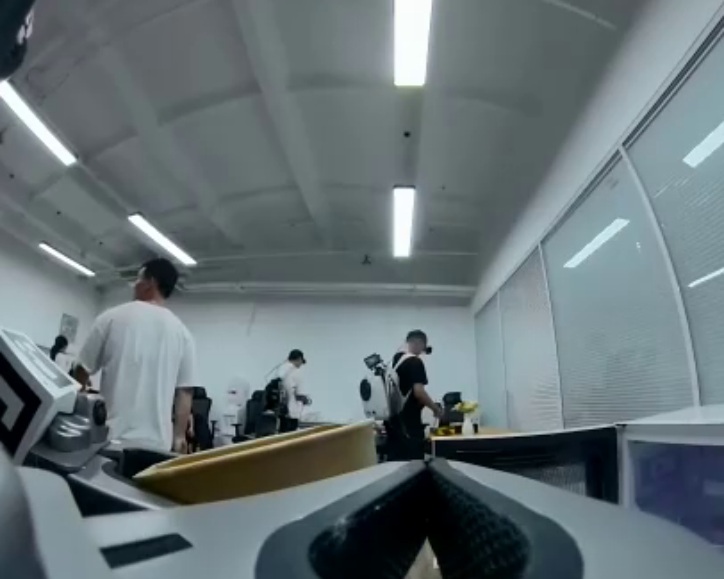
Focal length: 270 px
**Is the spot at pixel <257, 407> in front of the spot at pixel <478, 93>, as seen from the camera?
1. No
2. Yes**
1

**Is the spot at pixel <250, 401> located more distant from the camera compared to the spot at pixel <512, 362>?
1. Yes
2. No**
1

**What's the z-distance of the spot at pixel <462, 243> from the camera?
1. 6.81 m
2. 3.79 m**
2

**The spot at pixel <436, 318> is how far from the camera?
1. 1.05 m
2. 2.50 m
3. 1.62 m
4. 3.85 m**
4

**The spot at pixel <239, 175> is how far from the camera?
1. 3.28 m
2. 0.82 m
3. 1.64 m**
1

